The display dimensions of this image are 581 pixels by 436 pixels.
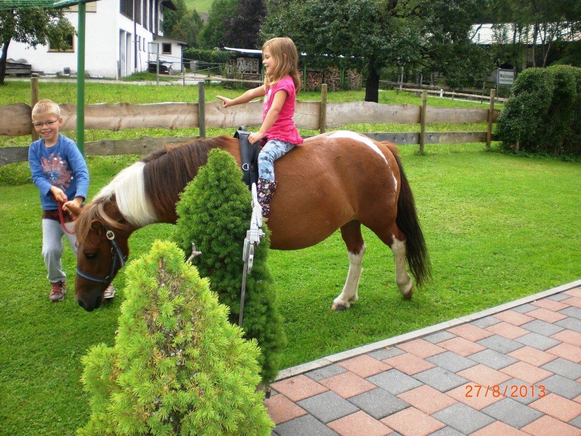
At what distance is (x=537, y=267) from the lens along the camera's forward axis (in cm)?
573

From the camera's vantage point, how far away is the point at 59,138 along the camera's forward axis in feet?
14.2

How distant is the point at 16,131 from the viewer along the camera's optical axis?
7816 millimetres

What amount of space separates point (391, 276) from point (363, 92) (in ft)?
90.9

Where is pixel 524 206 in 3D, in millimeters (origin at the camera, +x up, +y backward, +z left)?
(191, -8406, -3843)

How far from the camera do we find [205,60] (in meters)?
47.8

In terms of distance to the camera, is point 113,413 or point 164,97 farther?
point 164,97

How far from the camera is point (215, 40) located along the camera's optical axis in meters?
64.4

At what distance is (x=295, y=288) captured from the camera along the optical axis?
5031 mm

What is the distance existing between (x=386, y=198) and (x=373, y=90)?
21738 millimetres

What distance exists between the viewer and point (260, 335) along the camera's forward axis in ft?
8.70

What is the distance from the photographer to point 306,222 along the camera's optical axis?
3867 millimetres

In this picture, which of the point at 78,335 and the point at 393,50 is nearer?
the point at 78,335

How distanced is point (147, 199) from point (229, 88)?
84.2ft

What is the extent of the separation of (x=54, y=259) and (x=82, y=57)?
247cm

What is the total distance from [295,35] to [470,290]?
21293mm

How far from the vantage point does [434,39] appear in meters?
23.5

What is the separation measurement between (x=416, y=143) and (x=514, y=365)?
9.55 meters

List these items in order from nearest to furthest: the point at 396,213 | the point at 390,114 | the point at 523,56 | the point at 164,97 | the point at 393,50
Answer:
the point at 396,213 → the point at 390,114 → the point at 164,97 → the point at 393,50 → the point at 523,56

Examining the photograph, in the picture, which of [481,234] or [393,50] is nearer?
[481,234]

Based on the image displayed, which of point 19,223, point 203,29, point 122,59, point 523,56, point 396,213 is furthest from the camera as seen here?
point 203,29

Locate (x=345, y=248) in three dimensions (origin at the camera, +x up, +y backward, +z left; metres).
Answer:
(-0.38, -6.32, -0.68)

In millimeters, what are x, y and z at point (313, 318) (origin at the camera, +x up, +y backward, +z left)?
(-863, -4414, -198)
